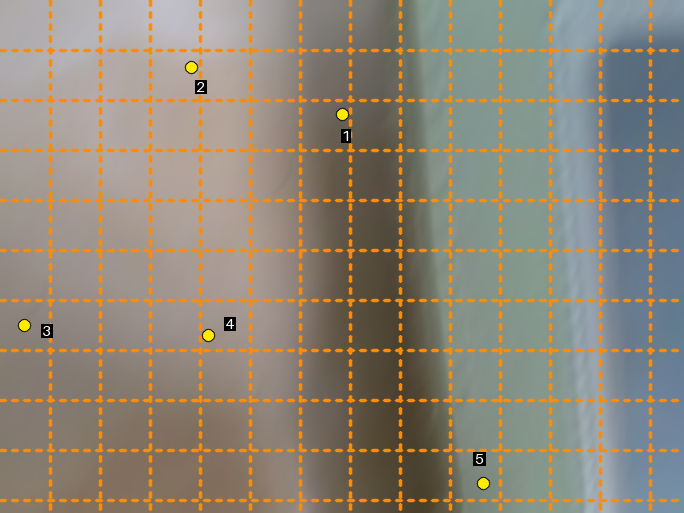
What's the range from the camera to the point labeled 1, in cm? 8.7 centimeters.
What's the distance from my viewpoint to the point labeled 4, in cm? 8.3 centimeters.
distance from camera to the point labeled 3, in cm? 7.6 centimeters.
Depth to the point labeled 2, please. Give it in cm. 8.1 centimeters.
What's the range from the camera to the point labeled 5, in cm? 8.0 centimeters.
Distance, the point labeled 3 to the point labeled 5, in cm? 4.1 centimeters.
